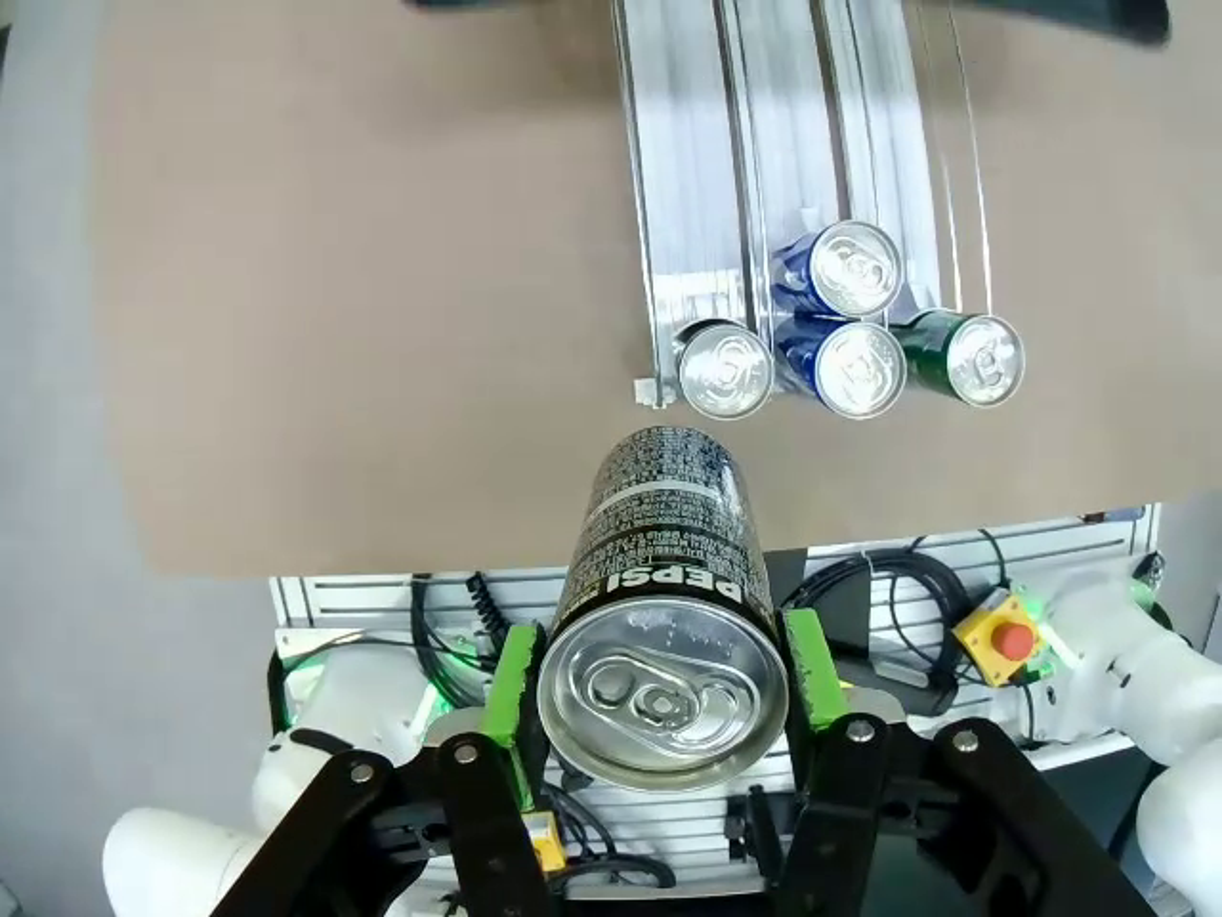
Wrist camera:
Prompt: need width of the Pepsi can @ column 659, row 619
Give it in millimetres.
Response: Approx. 43 millimeters.

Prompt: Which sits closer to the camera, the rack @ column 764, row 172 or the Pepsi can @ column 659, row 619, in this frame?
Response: The Pepsi can.

